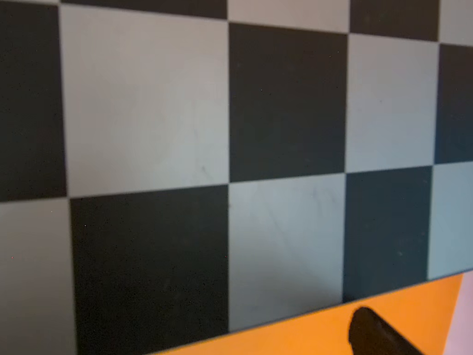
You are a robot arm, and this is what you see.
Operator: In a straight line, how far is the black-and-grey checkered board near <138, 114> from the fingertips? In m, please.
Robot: 0.066 metres
